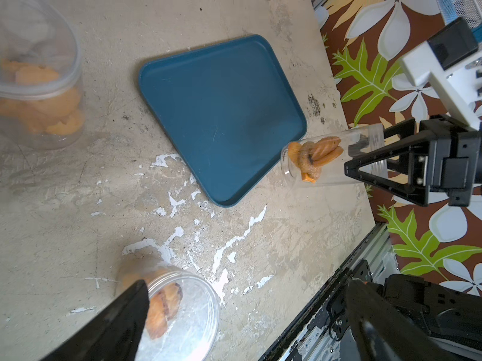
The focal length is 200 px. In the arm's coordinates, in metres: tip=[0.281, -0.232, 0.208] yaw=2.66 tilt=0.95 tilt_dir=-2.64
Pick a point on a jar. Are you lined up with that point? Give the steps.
Jar: at (321, 158)
Going straight down, the gripper lands at: (188, 273)
Gap right in the picture ≈ 0.157 m
Gap up in the picture ≈ 0.115 m
Picture right, in the arm's axes = (cos(yaw), sin(yaw)) = (cos(2.66), sin(2.66)) = (-0.886, 0.463)
Picture up, in the arm's axes = (-sin(yaw), cos(yaw)) = (-0.463, -0.886)
Move = gap right * picture right + gap up * picture up = 0.157 * (-0.886, 0.463) + 0.115 * (-0.463, -0.886) = (-0.192, -0.029) m
New position = tip + move = (0.281, -0.232) + (-0.192, -0.029) = (0.089, -0.261) m
Length of the move = sqrt((-0.192)^2 + (-0.029)^2) = 0.194 m
Lined up (within 0.02 m)? 0.194 >= 0.02, so no
